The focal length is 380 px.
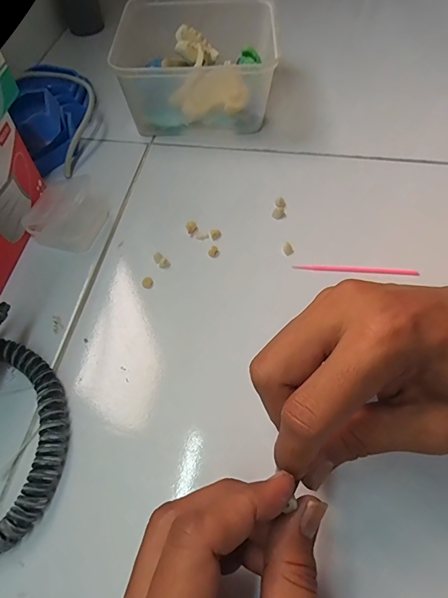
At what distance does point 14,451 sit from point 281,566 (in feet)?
0.59

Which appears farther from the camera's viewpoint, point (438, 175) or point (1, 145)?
point (438, 175)

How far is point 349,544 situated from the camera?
0.21 m

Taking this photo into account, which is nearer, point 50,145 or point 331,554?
point 331,554

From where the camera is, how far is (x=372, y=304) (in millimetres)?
168

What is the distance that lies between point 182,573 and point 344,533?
0.387 ft

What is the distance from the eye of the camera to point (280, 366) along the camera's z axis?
181 millimetres

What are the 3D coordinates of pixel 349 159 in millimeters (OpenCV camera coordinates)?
(123, -136, 386)

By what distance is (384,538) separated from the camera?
20.5 centimetres

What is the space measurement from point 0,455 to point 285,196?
1.014 feet

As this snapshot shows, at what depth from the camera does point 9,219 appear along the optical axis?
302mm

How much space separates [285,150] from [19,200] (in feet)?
0.84

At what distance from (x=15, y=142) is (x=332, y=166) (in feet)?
0.93

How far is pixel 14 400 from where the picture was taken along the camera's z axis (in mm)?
256

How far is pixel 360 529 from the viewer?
0.21 meters

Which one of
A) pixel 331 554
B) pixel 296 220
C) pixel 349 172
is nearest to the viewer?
pixel 331 554

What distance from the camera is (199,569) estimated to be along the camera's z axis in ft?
0.43

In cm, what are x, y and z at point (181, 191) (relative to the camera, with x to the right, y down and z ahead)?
(-4.1, -10.2, 37.0)

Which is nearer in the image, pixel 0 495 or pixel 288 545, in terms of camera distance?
pixel 288 545

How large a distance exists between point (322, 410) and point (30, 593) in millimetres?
187

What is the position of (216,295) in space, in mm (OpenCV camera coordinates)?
(-7, -3, 361)

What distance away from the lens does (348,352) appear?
6.27 inches

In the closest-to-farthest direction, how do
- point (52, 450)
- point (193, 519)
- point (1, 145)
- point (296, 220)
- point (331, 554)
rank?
1. point (193, 519)
2. point (331, 554)
3. point (52, 450)
4. point (1, 145)
5. point (296, 220)
